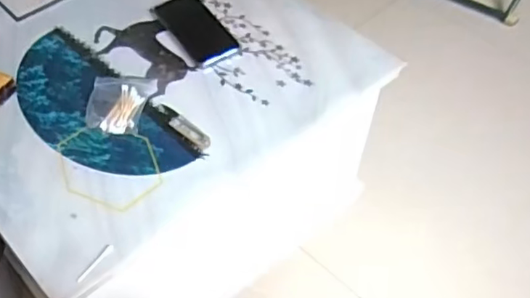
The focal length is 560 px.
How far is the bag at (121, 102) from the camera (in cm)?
78.7
